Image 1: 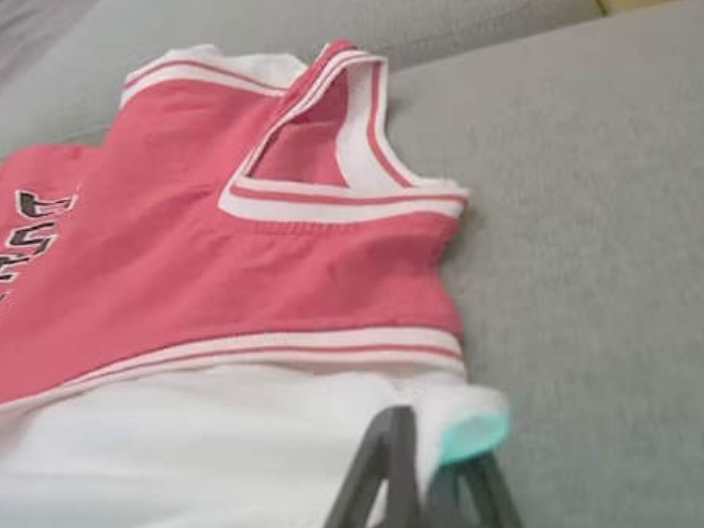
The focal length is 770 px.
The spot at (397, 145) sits 32.4 cm from the camera.
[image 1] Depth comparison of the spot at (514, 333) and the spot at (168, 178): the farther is the spot at (168, 178).
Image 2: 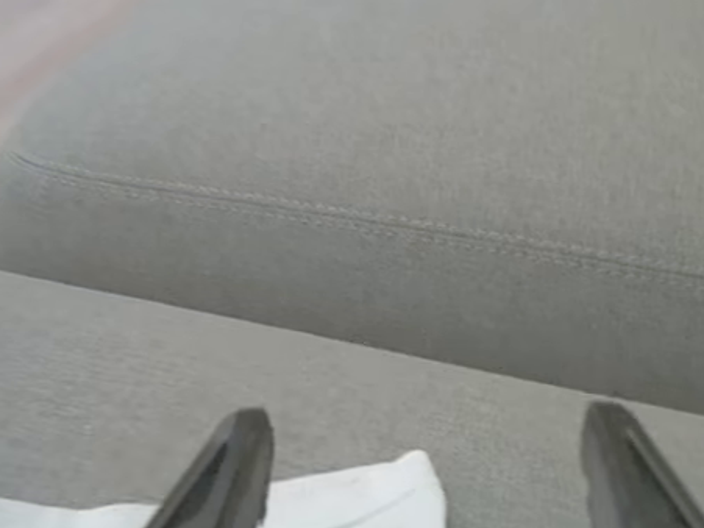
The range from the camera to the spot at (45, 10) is 158.0 cm.
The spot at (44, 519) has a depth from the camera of 18.8 cm.
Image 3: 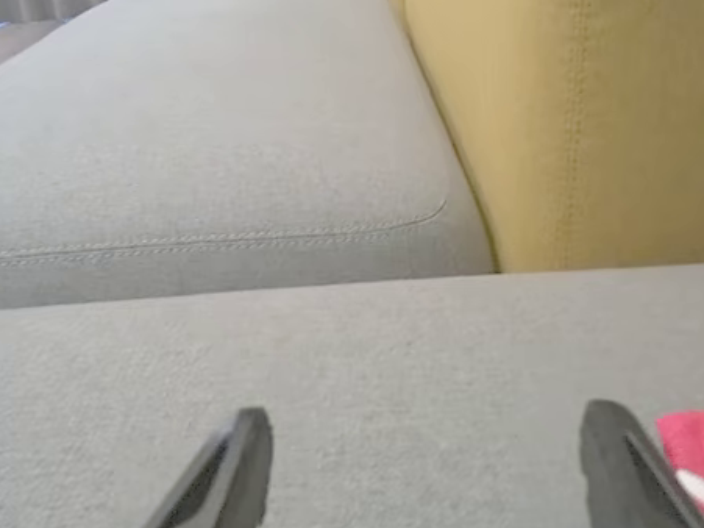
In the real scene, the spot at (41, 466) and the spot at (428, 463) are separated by 13.1 cm, point to point.
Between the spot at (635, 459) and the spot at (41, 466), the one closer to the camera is the spot at (635, 459).
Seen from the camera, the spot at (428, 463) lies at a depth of 24.9 cm.
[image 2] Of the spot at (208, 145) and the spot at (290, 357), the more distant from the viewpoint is the spot at (208, 145).
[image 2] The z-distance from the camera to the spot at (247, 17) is 52.9 cm.
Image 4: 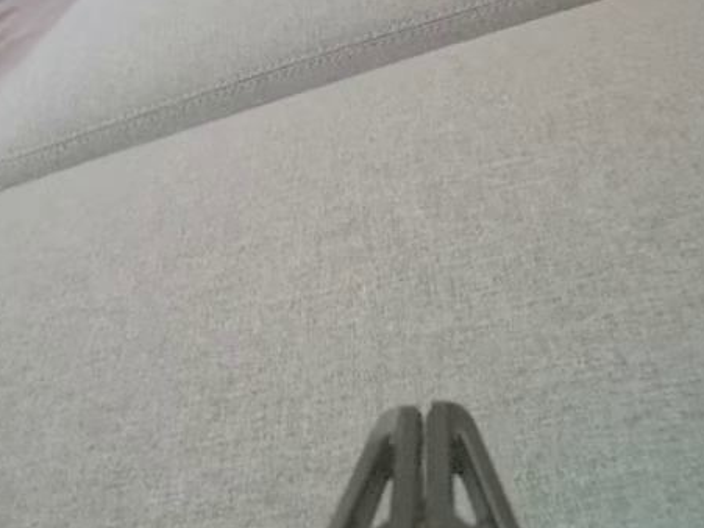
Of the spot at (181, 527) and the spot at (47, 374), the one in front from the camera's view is the spot at (181, 527).
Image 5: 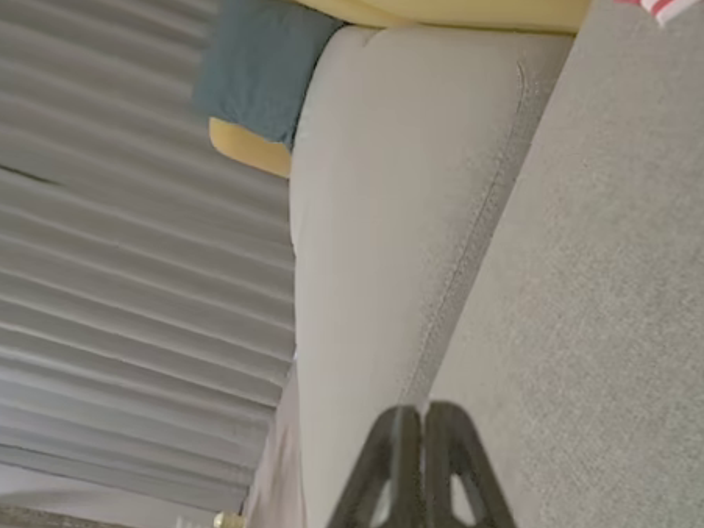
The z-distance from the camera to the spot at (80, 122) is 369.1 cm.
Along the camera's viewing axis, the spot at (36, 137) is 369.4 cm out.
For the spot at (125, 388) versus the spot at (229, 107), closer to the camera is the spot at (229, 107).
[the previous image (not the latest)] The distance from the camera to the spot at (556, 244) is 20.8 cm.
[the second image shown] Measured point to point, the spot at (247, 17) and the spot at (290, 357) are 32.7 cm apart.
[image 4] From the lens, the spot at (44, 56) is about 73.0 cm away.
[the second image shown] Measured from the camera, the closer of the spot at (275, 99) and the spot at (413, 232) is the spot at (413, 232).
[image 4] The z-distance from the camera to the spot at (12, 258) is 32.7 cm.
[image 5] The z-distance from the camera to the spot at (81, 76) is 364.3 cm.
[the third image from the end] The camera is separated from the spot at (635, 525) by 8.1 cm.
